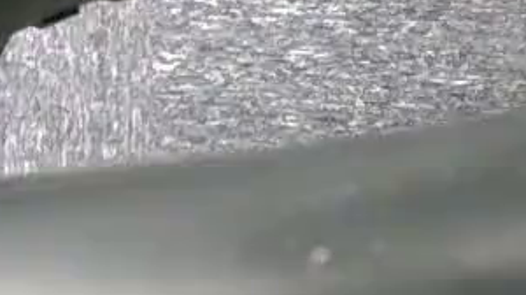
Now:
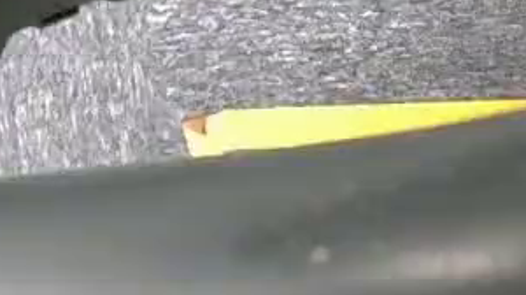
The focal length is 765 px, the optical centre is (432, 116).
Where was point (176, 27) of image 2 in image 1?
[181, 77]
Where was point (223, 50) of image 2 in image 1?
[226, 106]
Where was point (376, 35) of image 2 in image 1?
[382, 112]
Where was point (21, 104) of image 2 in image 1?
[13, 133]
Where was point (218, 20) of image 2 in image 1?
[225, 76]
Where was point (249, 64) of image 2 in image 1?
[251, 124]
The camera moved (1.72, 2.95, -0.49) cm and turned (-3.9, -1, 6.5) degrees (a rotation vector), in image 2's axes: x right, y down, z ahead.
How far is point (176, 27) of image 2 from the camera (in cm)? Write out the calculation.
In image 1: (181, 77)
Lens distortion: small
Corrected for the turn = (181, 77) rotated by (3.9, 1, -6.5) degrees = (189, 53)
Disparity in y = 53 - 27 = 26 px
Pixels from centre = 53 - 116 = -63 px
Depth = (focal length * move down - pixels from centre * move ahead) / disparity = (765 * 2.95 - (-63) * (-0.49)) / 26 = (2256.75 - 30.87) / 26 = 2225.88 / 26 = 85.6 cm
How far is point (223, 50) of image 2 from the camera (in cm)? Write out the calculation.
In image 1: (226, 106)
Lens distortion: small
Corrected for the turn = (226, 106) rotated by (3.9, 1, -6.5) degrees = (237, 77)
Disparity in y = 77 - 50 = 27 px
Pixels from centre = 77 - 116 = -39 px
Depth = (focal length * move down - pixels from centre * move ahead) / disparity = (765 * 2.95 - (-39) * (-0.49)) / 27 = (2256.75 - 19.11) / 27 = 2237.64 / 27 = 82.9 cm
